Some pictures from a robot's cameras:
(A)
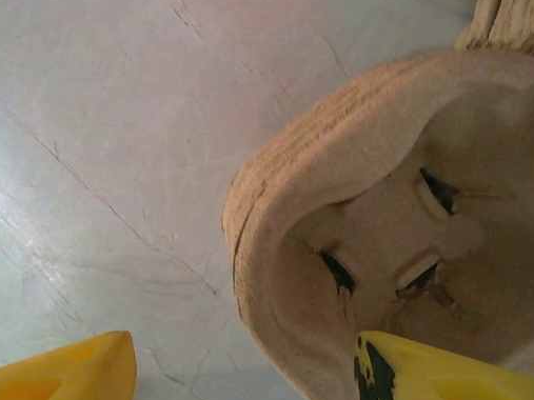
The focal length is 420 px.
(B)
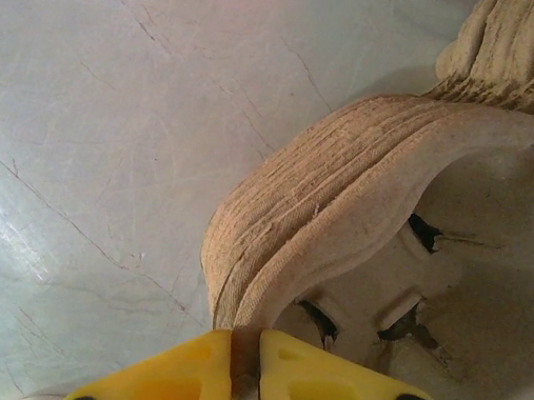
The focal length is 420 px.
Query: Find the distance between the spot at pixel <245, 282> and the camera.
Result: 0.093 metres
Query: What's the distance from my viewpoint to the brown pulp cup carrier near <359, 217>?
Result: 0.090 metres
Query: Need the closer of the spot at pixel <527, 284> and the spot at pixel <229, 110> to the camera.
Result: the spot at pixel <527, 284>
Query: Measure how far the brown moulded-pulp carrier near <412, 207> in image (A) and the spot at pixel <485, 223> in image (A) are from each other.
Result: 0.025 metres
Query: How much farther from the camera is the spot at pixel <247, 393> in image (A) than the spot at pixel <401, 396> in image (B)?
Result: 0.157 metres
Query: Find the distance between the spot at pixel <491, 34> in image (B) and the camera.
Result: 0.121 metres
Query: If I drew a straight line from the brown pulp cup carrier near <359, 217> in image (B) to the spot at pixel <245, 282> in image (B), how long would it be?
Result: 0.029 metres
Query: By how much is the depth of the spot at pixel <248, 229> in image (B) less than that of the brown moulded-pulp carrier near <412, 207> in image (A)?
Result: 0.049 metres
